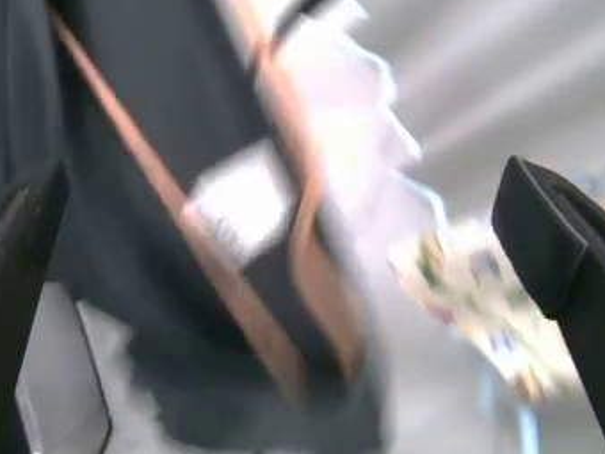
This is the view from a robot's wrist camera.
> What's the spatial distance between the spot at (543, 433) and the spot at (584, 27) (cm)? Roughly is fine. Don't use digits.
Ninety-two centimetres.
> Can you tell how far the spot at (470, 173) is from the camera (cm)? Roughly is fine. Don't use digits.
One hundred forty-five centimetres.
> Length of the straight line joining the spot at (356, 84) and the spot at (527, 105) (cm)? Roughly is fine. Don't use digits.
Forty-six centimetres.
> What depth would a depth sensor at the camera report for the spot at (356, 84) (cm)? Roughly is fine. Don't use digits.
One hundred fifty-six centimetres.
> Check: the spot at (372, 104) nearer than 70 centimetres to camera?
No.
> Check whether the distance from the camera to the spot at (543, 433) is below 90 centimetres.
No.
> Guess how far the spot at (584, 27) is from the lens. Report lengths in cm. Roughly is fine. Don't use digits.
One hundred seventeen centimetres.
